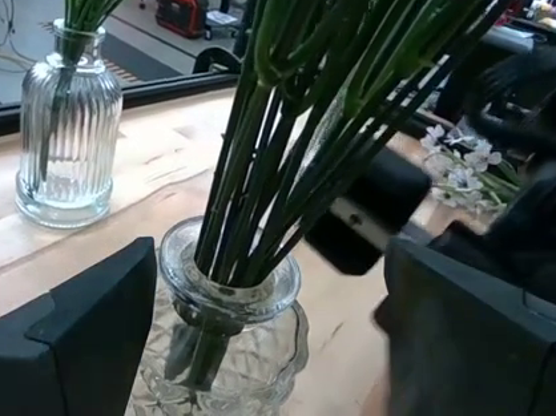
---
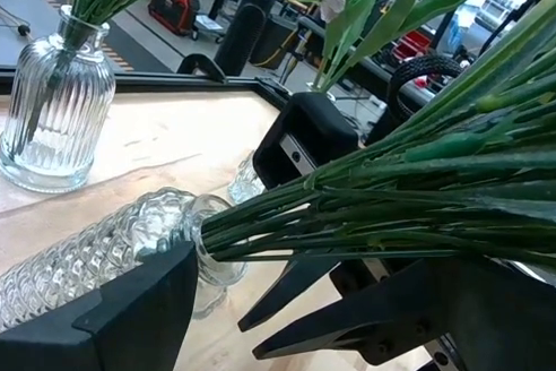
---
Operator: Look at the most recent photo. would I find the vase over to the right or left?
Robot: left
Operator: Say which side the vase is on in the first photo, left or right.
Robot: left
